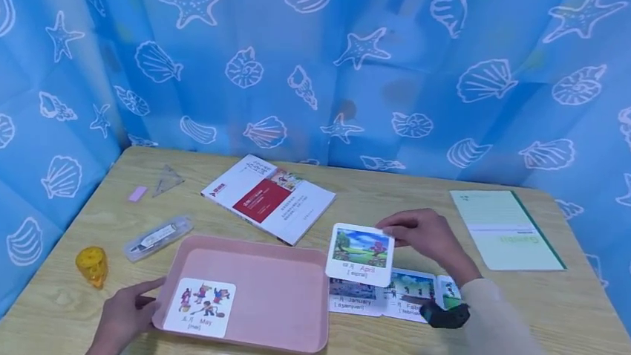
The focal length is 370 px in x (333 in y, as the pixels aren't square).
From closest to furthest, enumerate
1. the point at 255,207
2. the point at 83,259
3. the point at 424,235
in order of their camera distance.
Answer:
the point at 424,235
the point at 83,259
the point at 255,207

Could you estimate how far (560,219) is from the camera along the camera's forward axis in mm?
848

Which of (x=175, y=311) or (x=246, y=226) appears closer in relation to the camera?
(x=175, y=311)

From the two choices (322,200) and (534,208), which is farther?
(534,208)

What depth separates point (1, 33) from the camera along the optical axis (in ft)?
1.61

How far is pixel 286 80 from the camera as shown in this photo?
0.71 m

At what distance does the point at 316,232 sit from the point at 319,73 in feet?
1.10

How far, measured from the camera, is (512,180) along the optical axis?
0.90 meters

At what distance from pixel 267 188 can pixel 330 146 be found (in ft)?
0.60

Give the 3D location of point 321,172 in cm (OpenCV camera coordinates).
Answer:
(1.3, -1.4, 85.7)

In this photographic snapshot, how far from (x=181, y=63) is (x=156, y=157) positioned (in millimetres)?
303

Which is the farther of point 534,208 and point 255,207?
point 534,208

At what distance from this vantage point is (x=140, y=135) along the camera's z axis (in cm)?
84.2

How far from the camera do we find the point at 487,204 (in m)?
0.84

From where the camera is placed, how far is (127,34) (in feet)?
2.04

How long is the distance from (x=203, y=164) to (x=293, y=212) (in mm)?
266

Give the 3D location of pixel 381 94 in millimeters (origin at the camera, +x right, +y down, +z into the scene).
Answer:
(128, -179, 733)

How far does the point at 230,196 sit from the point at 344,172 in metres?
0.27

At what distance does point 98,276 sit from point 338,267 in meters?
0.41

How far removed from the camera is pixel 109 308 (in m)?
0.48

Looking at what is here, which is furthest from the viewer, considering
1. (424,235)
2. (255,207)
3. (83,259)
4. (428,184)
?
(428,184)

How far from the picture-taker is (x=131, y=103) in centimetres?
75.3

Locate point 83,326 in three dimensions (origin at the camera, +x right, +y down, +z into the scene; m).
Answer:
(-0.368, 0.264, 0.557)
